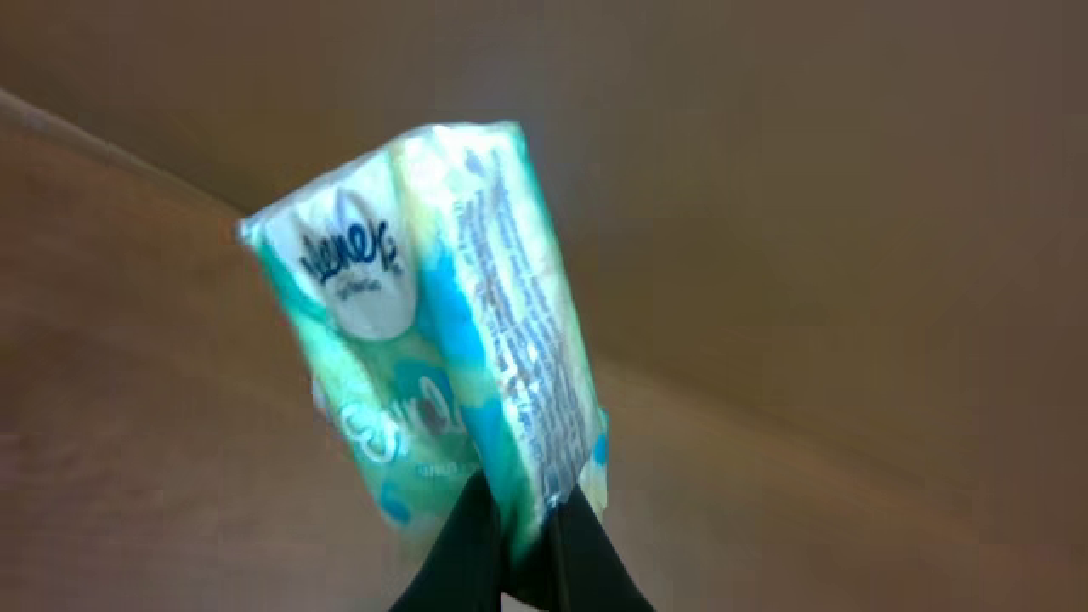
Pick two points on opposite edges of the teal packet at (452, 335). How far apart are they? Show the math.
Physical span ≈ 5.7 cm
Edge pixels: (367, 155), (541, 524)
Apparent span = √((541 − 367)² + (524 − 155)²) = 408 px
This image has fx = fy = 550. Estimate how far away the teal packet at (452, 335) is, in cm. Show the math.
Distance = focal length × physical span / apparent span = 550 × 5.7 / 408 = 7.7 cm
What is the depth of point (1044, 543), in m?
0.527
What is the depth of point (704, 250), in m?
0.405
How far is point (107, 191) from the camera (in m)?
0.538
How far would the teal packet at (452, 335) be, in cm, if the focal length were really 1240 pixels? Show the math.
Distance = focal length × physical span / apparent span = 1240 × 5.7 / 408 = 17.3 cm
